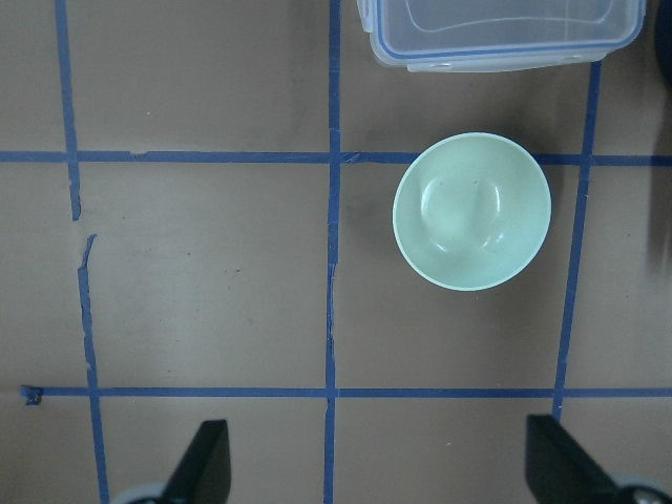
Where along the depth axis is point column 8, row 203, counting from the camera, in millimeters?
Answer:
Maybe 464 mm.
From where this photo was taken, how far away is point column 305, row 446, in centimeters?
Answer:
It's 51.9 cm away.
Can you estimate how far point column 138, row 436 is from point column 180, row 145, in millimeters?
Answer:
Somewhere around 307 mm.
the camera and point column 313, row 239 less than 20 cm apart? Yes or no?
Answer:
no
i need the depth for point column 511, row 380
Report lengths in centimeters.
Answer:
It's roughly 50.6 cm from the lens.
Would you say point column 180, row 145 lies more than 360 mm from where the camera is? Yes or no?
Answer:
yes
